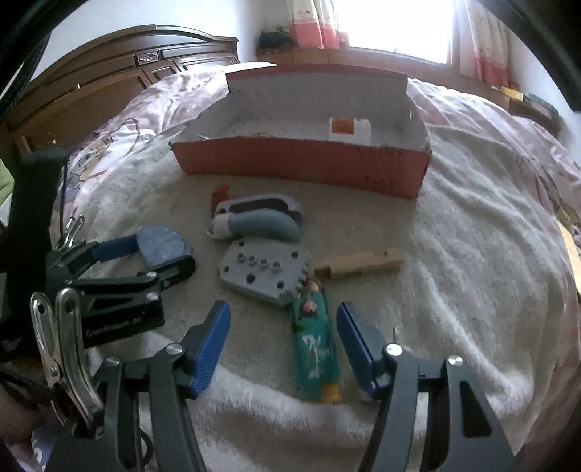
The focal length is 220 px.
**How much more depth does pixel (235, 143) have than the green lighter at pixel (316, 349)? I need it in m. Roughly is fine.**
0.08 m.

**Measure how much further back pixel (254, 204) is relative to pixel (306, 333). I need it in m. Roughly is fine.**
0.06 m.

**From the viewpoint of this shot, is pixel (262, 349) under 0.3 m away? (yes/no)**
Yes.

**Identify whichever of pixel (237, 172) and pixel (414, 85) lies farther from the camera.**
Pixel (414, 85).

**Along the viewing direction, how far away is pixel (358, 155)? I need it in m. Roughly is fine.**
0.16 m.

